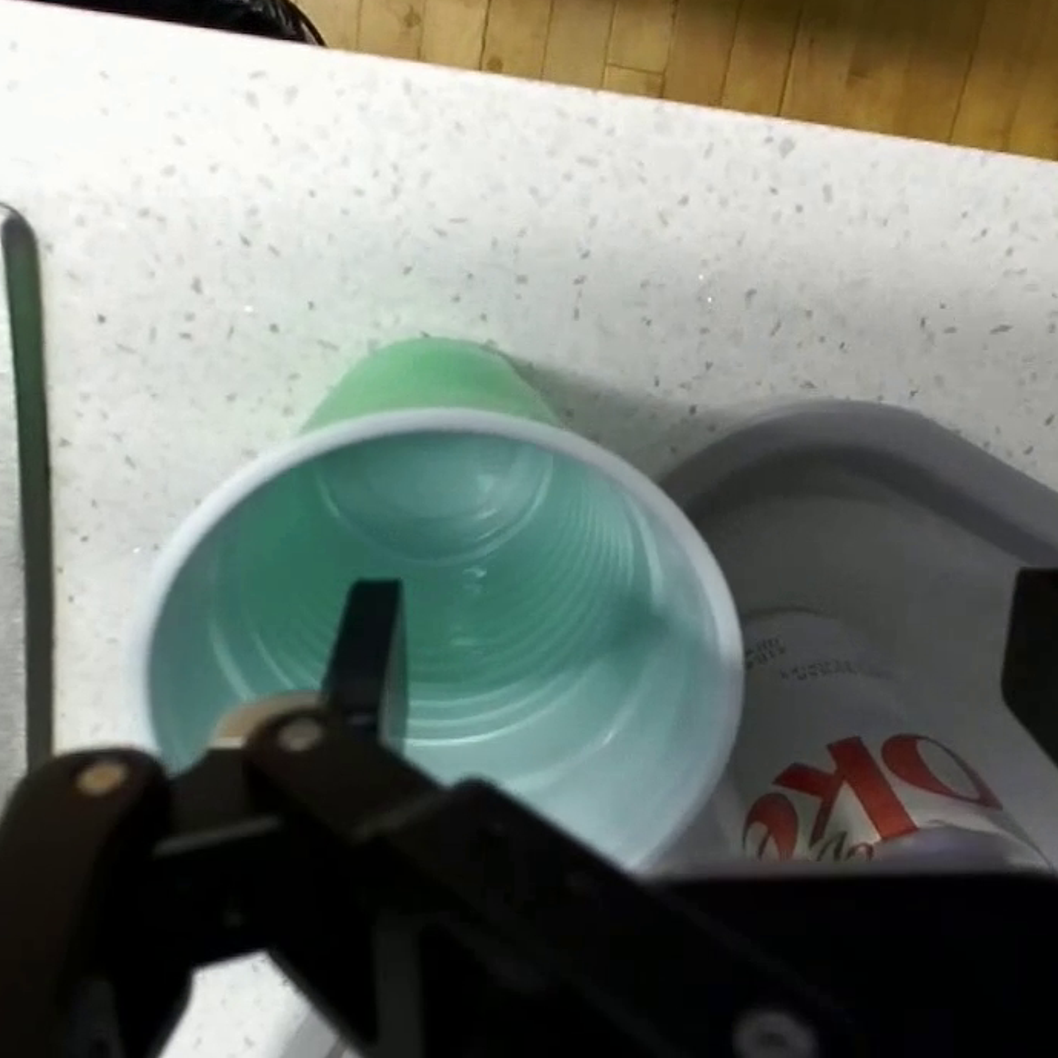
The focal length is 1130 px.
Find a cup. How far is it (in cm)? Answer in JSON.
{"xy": [435, 492], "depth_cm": 27.8}
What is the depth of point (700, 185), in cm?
25.5
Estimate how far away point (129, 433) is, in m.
0.271
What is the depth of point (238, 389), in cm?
26.8
